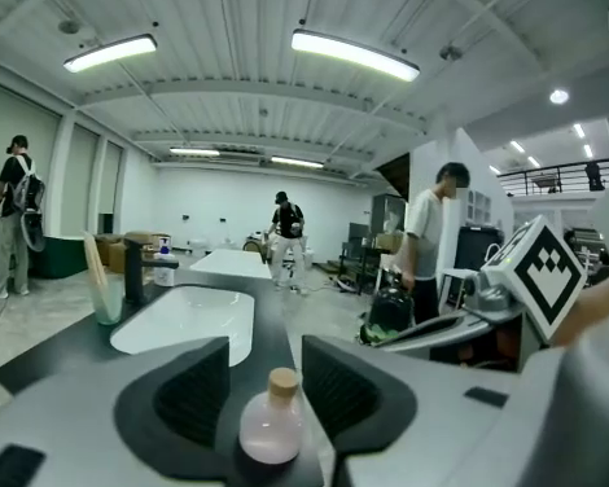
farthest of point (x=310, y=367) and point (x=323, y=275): Point (x=323, y=275).
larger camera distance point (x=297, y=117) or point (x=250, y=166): Point (x=250, y=166).
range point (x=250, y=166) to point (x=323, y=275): 3.04 m.
